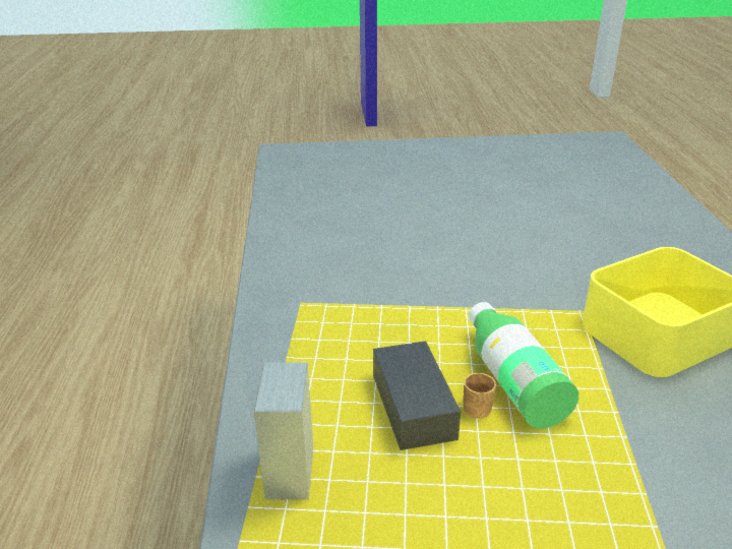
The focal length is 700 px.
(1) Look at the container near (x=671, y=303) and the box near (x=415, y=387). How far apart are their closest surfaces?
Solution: 209 mm.
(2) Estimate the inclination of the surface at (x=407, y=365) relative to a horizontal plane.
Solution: 0 deg.
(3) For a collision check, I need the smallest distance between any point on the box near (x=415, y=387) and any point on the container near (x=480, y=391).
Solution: 18 mm.
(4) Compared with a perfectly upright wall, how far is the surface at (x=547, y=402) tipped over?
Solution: 0 deg.
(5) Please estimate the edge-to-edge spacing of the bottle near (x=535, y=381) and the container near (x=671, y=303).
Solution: 96 mm.
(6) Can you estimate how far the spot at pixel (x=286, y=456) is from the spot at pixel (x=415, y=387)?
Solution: 158 mm.
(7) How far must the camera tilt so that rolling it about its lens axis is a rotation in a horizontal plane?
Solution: 58 deg.
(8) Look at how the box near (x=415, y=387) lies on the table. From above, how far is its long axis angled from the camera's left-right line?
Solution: 77 deg.
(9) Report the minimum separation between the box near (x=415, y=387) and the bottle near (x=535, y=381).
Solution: 56 mm.
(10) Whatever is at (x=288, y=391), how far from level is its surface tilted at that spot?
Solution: 0 deg.
